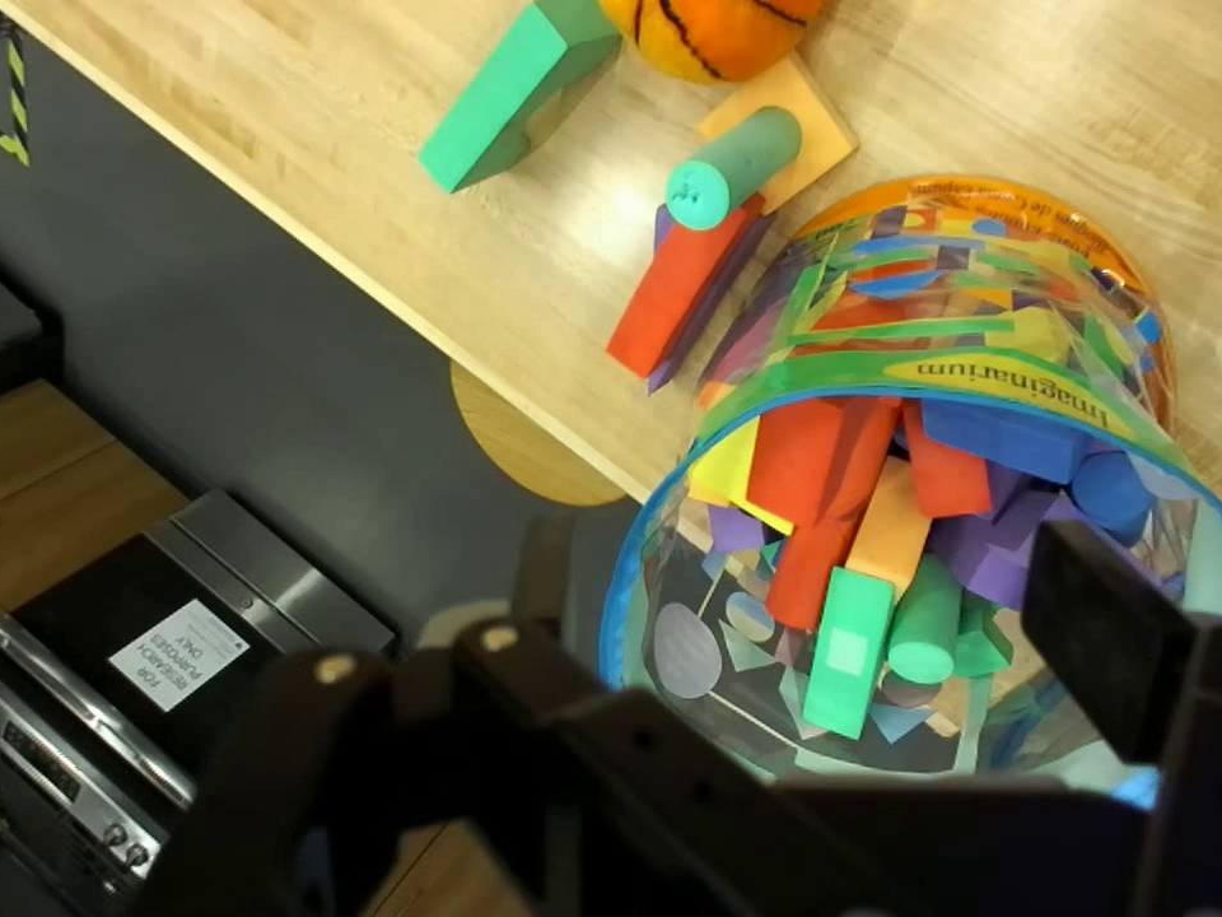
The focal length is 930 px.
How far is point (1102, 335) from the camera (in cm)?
43.2
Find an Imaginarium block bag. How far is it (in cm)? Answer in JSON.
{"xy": [913, 269], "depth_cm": 45.3}
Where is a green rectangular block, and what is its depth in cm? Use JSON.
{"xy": [856, 615], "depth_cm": 55.8}
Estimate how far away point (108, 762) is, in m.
2.208
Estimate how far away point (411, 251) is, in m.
0.808
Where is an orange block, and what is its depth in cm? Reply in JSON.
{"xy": [691, 252], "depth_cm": 59.8}
